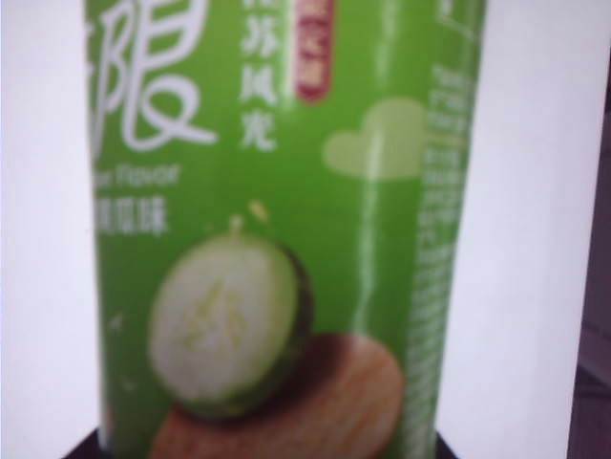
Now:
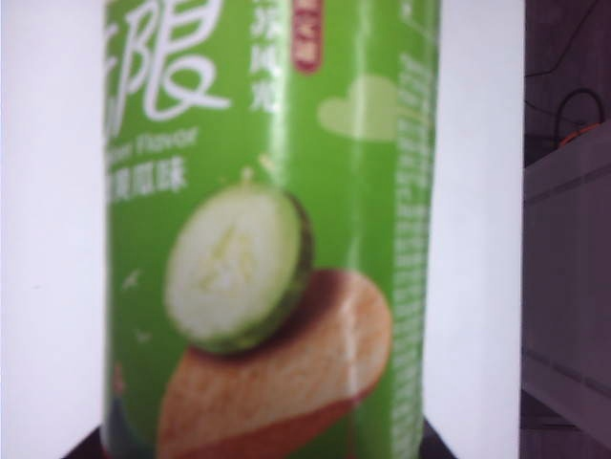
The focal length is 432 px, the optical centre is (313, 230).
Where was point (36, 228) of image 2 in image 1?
[84, 163]
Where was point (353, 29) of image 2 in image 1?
moved
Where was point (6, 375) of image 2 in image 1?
[58, 308]
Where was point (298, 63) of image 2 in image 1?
moved
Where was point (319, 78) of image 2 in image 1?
moved
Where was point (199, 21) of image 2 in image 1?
moved
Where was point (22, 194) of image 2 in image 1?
[69, 129]
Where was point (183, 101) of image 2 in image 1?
moved
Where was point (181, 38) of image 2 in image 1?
moved
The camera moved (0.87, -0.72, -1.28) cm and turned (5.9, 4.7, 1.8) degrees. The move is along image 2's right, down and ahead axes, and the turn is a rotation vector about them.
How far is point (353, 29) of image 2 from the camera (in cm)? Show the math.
Match in image 1: it moved, so can't triangulate
Estimated depth ≈ 6.3 cm
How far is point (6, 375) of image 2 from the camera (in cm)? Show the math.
Match in image 1: (58, 308)
Lens distortion: small
Without the rotation = (58, 308) rotated by (-5.9, -4.7, -1.8) degrees = (4, 370)
Shift in y = 370 − 375 = -5 px, too small to triangulate
Estimated depth ≈ 24.7 cm
